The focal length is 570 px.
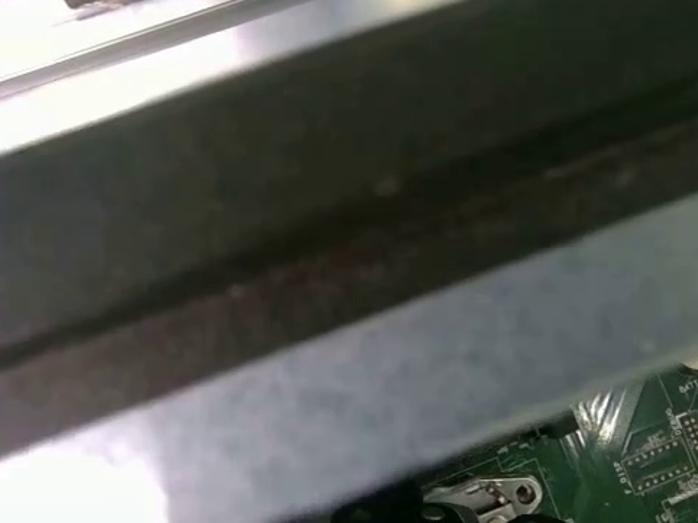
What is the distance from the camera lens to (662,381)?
0.17 metres

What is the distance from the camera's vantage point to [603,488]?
6.69 inches

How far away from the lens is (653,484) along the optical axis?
0.559ft

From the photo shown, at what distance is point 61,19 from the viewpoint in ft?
0.68

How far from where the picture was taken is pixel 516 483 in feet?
0.55

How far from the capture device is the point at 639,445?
0.17 m

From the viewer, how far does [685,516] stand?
0.17m

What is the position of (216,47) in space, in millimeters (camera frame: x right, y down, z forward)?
(-48, -78, 207)

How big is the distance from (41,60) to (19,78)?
0.01 m

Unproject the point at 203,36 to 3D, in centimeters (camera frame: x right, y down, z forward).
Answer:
(-5.3, -8.2, 20.8)

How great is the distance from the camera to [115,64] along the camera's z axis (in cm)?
20.8

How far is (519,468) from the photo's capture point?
170 millimetres

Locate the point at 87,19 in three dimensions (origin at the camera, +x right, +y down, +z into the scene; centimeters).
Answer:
(-9.6, -8.9, 20.9)

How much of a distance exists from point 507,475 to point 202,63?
0.566 ft
